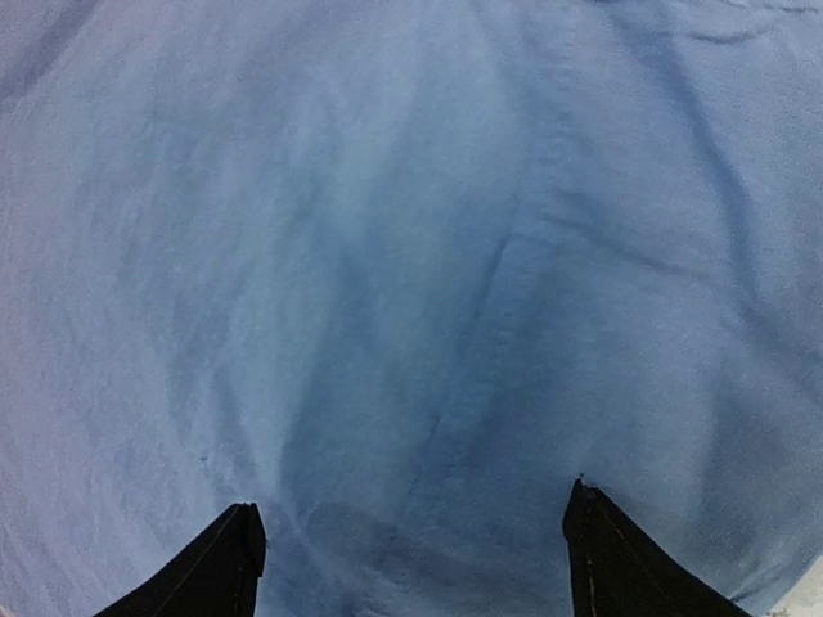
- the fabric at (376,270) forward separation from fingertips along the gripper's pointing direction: 4 centimetres
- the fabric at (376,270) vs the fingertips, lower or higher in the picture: higher
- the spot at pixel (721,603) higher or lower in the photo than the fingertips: lower
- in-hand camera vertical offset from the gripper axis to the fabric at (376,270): 5 centimetres up
